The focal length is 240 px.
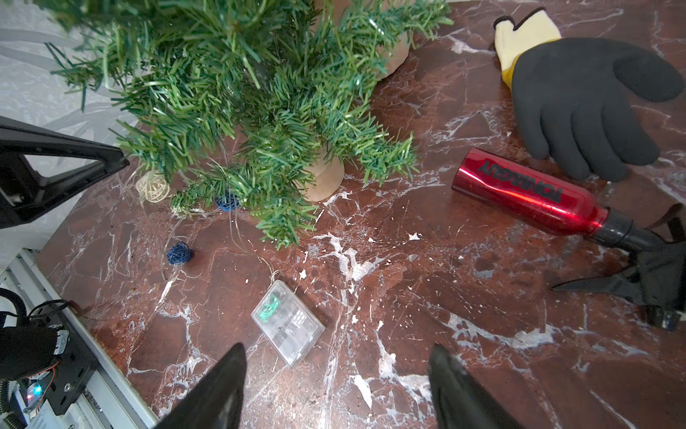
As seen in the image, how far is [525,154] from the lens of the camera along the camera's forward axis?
279 mm

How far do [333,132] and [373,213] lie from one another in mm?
125

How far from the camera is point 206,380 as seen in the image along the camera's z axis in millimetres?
74

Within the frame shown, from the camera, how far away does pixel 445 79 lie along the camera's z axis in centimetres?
35.4

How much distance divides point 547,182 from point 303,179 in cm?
22.0

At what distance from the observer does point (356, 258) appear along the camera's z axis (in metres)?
0.29

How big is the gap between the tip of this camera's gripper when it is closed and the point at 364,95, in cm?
15.2

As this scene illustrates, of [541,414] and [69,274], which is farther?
[69,274]

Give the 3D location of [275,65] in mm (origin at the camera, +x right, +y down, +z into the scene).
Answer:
(-48, -113, 195)

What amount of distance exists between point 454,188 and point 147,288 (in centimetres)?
46.5

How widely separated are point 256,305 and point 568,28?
538mm

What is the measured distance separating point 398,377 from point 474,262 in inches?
5.24

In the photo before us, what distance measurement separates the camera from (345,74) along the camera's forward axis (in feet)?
0.58

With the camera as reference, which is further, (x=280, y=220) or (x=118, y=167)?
(x=118, y=167)

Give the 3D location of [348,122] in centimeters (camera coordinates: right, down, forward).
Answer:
(1.2, -7.5, 20.7)

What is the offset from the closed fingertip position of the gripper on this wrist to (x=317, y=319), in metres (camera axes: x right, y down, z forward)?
(-0.020, 0.057, 0.173)

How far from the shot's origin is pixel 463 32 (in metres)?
0.38

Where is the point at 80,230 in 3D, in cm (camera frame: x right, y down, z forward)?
(-52.5, 2.8, 49.6)

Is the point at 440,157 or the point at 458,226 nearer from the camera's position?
the point at 458,226

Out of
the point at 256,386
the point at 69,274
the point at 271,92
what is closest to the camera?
the point at 271,92

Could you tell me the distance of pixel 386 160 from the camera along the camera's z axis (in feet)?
0.66

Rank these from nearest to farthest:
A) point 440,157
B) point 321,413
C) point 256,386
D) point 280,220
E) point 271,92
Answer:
point 280,220, point 271,92, point 321,413, point 256,386, point 440,157

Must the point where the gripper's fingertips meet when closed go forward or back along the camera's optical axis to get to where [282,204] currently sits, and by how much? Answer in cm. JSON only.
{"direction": "forward", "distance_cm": 8.8}

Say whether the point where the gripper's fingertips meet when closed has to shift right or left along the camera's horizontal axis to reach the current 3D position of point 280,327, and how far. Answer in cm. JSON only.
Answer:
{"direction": "left", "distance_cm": 6.2}

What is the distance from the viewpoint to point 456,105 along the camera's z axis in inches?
13.05

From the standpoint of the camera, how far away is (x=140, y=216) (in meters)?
0.45
